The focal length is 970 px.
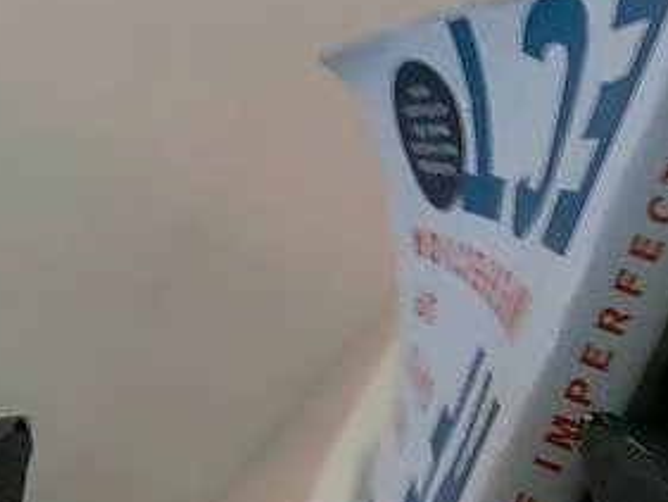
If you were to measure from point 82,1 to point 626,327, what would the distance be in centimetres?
83.3

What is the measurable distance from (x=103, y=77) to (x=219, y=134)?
0.12m

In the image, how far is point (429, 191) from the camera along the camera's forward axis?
19.1cm

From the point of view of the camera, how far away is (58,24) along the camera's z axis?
878 mm

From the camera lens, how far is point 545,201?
0.13 metres

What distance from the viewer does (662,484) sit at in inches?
3.60

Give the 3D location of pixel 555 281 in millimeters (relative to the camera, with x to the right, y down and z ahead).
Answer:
(26, 4, 116)

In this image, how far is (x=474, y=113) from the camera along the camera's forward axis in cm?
16.9

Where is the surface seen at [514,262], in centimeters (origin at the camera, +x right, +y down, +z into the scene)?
(2.5, 0.2, 13.7)

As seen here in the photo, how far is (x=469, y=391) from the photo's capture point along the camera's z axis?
13.8 cm

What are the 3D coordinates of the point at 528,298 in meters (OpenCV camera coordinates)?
(0.024, 0.006, 0.125)

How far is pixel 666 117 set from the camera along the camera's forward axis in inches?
4.13

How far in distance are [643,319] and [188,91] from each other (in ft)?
2.64

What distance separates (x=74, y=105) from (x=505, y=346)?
2.752 ft

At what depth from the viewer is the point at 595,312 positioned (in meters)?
0.11

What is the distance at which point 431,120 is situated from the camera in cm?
18.8
